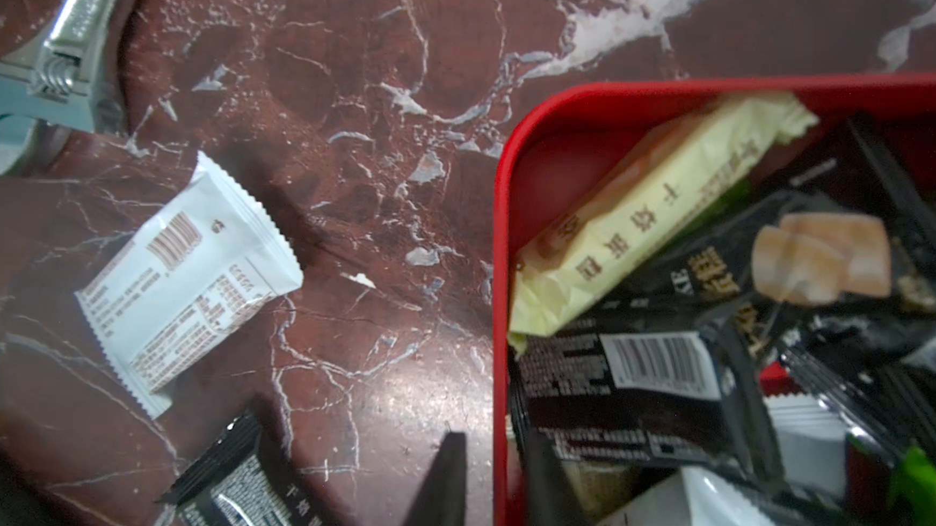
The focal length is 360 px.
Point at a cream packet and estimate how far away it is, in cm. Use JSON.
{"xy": [701, 151], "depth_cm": 8.0}
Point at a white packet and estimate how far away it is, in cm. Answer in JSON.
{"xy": [207, 260], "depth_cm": 13.2}
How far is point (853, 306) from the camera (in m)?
0.097
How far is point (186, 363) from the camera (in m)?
0.139
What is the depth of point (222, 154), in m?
0.146
